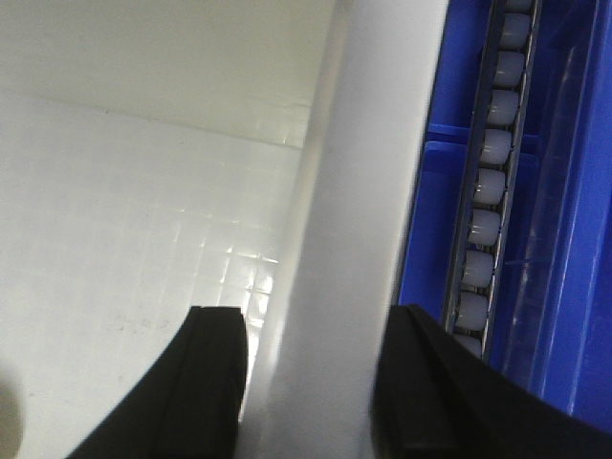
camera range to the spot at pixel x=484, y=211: 37 centimetres
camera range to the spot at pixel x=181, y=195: 31 centimetres
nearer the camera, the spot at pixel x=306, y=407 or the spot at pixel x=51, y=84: the spot at pixel x=306, y=407
